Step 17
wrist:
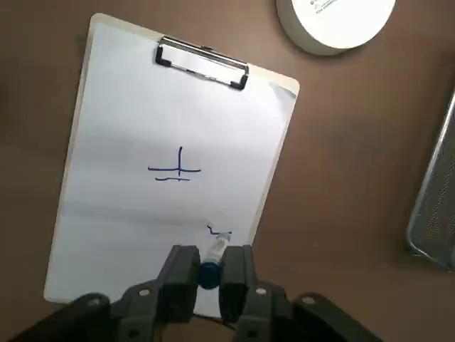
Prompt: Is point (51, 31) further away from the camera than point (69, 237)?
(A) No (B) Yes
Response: (A) No

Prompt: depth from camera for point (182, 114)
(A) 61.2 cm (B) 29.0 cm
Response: (B) 29.0 cm

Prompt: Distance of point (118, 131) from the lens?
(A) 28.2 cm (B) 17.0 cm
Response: (A) 28.2 cm

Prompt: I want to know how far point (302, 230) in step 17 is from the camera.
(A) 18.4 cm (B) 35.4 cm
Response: (B) 35.4 cm

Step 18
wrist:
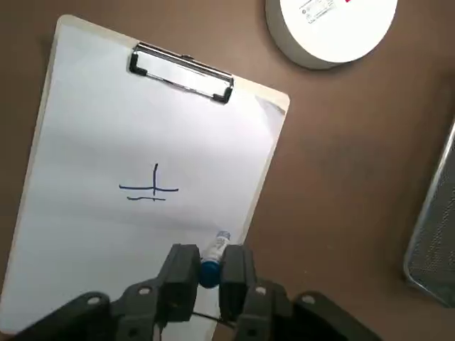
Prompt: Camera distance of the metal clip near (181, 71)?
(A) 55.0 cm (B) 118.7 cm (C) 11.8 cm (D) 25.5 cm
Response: (D) 25.5 cm

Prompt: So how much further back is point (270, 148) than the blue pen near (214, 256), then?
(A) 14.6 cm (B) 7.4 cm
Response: (A) 14.6 cm

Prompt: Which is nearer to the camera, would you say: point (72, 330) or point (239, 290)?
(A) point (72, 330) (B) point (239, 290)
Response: (A) point (72, 330)

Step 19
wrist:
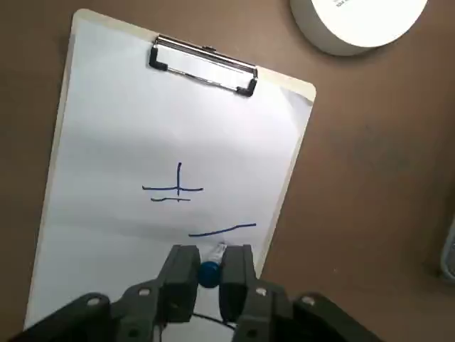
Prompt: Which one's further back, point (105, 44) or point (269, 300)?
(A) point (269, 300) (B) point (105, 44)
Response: (B) point (105, 44)

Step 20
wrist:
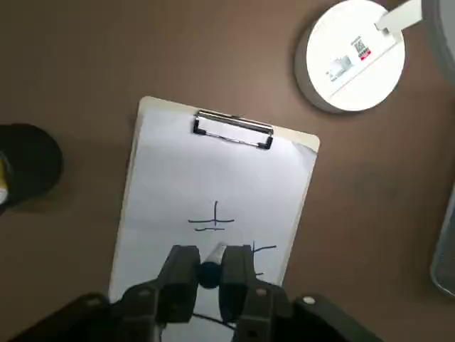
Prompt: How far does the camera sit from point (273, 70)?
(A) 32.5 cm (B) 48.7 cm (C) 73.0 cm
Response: (A) 32.5 cm

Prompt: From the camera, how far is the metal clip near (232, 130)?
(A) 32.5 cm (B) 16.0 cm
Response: (A) 32.5 cm

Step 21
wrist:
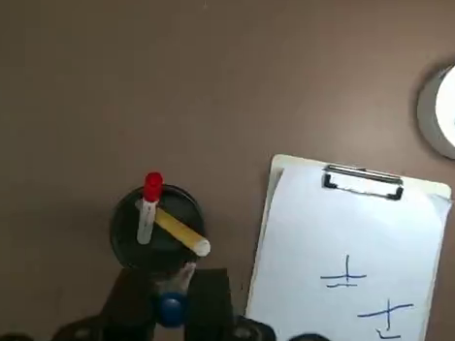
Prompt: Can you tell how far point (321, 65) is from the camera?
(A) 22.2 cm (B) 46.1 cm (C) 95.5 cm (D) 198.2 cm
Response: (B) 46.1 cm

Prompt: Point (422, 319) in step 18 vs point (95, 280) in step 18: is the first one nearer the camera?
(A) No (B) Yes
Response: (A) No

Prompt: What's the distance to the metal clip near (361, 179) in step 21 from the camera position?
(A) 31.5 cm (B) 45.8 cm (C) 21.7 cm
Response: (B) 45.8 cm

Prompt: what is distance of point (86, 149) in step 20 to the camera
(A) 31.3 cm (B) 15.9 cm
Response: (A) 31.3 cm

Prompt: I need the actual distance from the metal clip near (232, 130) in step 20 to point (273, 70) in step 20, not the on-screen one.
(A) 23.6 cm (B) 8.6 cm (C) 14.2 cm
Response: (B) 8.6 cm

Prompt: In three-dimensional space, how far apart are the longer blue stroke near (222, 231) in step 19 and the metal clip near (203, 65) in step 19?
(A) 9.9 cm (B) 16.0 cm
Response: (B) 16.0 cm

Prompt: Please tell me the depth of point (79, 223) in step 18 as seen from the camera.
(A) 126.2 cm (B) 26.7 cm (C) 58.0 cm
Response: (B) 26.7 cm

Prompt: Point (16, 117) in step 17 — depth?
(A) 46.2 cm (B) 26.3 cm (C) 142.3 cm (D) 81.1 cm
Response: (B) 26.3 cm

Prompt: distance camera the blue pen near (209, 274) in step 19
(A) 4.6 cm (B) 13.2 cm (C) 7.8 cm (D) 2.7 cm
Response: (B) 13.2 cm

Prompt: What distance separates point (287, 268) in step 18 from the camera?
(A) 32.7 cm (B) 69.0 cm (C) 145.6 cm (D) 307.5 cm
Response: (A) 32.7 cm

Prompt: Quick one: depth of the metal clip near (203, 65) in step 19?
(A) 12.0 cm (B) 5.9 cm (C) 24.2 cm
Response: (C) 24.2 cm

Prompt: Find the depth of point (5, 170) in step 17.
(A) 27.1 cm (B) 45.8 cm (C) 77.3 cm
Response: (A) 27.1 cm

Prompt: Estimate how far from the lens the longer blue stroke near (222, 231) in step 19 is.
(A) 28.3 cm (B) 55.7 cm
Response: (A) 28.3 cm

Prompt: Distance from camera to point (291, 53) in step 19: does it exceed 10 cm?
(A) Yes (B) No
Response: (A) Yes

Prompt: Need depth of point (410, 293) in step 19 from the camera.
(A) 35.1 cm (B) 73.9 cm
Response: (A) 35.1 cm

